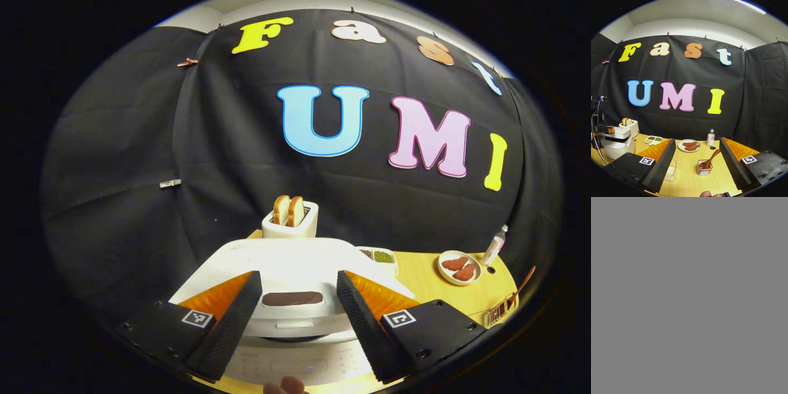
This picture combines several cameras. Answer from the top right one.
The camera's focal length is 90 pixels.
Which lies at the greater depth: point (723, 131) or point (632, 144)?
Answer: point (723, 131)
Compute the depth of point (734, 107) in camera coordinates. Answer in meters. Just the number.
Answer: 0.933
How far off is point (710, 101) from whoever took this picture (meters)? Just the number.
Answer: 0.912
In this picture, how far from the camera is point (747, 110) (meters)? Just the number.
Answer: 0.836
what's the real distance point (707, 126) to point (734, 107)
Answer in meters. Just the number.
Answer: 0.409
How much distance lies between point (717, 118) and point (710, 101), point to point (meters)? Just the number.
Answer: 0.234
